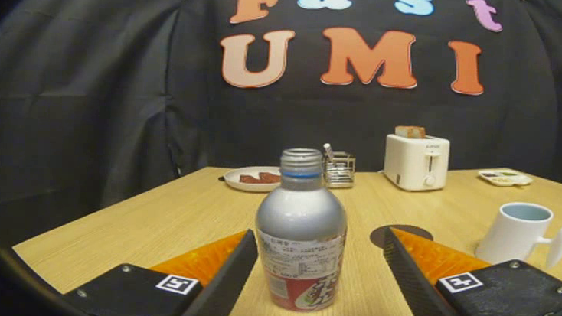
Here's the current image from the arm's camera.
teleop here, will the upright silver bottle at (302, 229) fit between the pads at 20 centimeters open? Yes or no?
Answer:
yes
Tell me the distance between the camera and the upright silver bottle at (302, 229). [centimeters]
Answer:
16.9 centimeters
